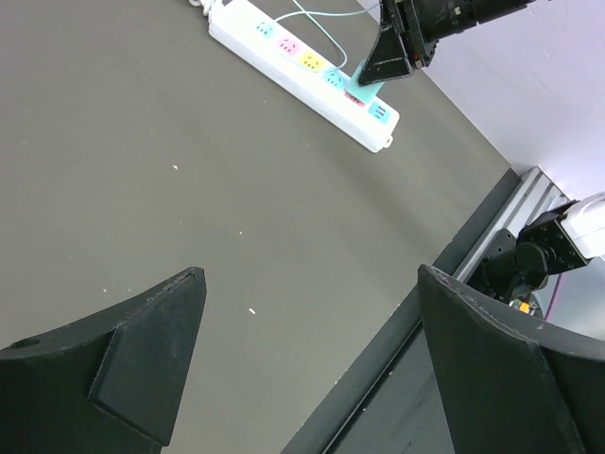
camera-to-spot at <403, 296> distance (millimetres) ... 479
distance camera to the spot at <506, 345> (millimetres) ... 79
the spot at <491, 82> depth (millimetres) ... 691
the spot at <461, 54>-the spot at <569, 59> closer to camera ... spot at <569, 59>
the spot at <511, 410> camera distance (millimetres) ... 77
